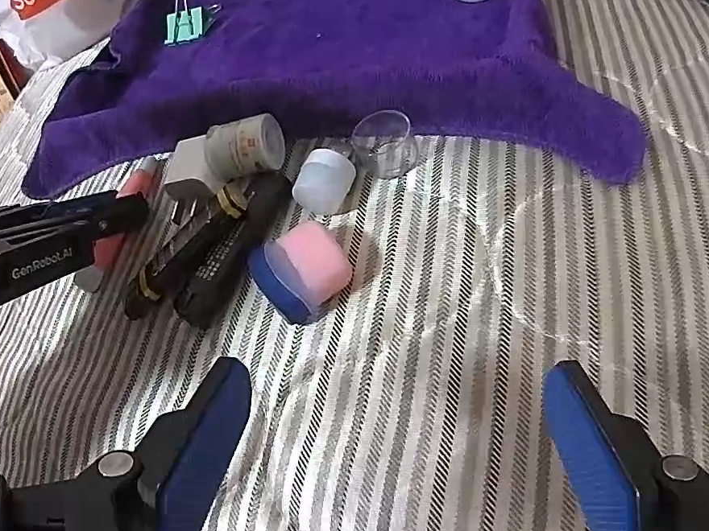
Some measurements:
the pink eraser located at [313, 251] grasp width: 1.9 centimetres.
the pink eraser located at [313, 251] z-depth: 18.9 centimetres.
